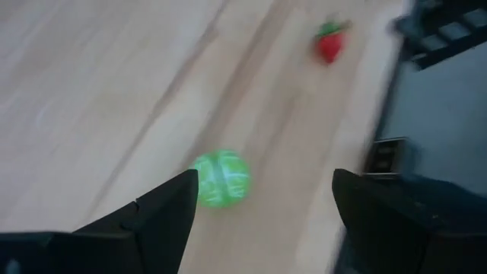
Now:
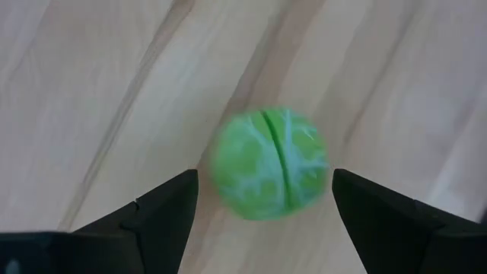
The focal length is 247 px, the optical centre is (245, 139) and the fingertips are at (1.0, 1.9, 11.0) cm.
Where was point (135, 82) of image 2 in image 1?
[138, 136]
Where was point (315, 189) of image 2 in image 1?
[239, 186]
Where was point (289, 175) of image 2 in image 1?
[223, 179]
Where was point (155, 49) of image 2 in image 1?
[152, 117]
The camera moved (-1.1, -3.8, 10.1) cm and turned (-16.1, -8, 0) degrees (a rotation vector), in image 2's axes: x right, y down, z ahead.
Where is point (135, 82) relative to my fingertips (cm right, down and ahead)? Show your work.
Same point in image 1: (138, 136)
Lens distortion: small
Without the rotation = (138, 136) rotated by (16.1, 8, 0) degrees = (173, 66)
Disparity in x = 173 - 135 = 38 px
Pixels from centre = 173 - 245 = -72 px
Depth = (focal length * move right - pixels from centre * move ahead) / disparity = (247 * (-1.1) - (-72) * 10.1) / 38 = (-271.7 - (-727.2)) / 38 = 455.5 / 38 = 12.0 cm
Right of the camera = (x - centre x) * depth / focal length = (135 - 245) * 12.0 / 247 = -5.3 cm
Down from the camera = (y - centre y) * depth / focal length = (82 - 139) * 12.0 / 247 = -2.8 cm
From the fingertips = (right, down, depth) - fingertips = (-5.3, -2.8, 12.0) - (1.0, 1.9, 11.0) = (-6.3, -4.7, 1.0) cm
Between the fingers? no
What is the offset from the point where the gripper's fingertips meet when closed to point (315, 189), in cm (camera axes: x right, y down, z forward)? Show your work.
Same point in image 1: (239, 186)
Lens distortion: small
Without the rotation = (239, 186) rotated by (16.1, 8, 0) degrees = (274, 116)
Disparity in y = 116 - 189 = -73 px
Pixels from centre = 116 - 139 = -23 px
Depth = (focal length * move down - pixels from centre * move ahead) / disparity = (247 * (-3.8) - (-23) * 10.1) / (-73) = (-938.6 - (-232.3)) / (-73) = -706.3 / (-73) = 9.7 cm
Right of the camera = (x - centre x) * depth / focal length = (315 - 245) * 9.7 / 247 = 2.7 cm
Down from the camera = (y - centre y) * depth / focal length = (189 - 139) * 9.7 / 247 = 2.0 cm
From the fingertips = (right, down, depth) - fingertips = (2.7, 2.0, 9.7) - (1.0, 1.9, 11.0) = (1.7, 0.1, -1.3) cm
Between the fingers? yes
